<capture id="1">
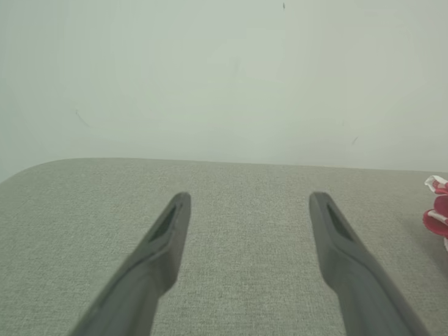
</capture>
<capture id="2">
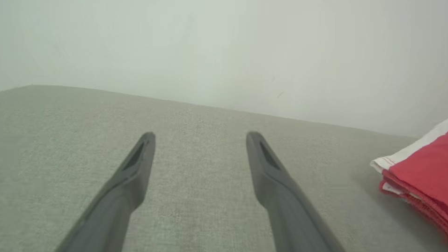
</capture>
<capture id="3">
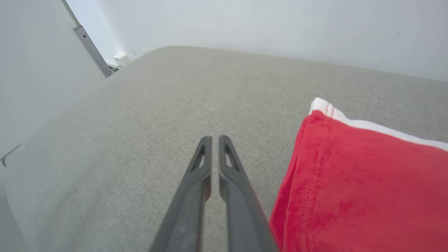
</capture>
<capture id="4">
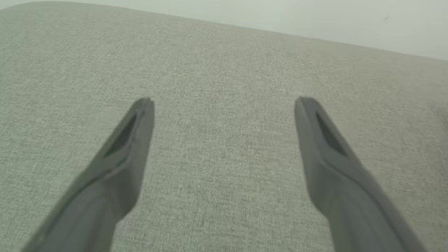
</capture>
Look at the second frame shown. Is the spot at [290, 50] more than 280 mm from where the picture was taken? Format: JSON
{"value": true}
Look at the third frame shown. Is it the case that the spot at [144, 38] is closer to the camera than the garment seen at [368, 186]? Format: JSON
{"value": false}
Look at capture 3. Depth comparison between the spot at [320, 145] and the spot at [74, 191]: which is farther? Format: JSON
{"value": "spot at [74, 191]"}
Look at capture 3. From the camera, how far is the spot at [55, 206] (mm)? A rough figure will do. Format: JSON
{"value_mm": 260}
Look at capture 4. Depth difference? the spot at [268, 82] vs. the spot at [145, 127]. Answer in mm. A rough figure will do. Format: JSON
{"value_mm": 245}
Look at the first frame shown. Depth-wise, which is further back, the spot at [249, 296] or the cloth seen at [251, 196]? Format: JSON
{"value": "cloth seen at [251, 196]"}
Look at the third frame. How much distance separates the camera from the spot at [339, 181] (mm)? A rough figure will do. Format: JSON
{"value_mm": 131}
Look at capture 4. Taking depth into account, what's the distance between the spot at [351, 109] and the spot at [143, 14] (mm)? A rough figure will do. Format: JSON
{"value_mm": 306}
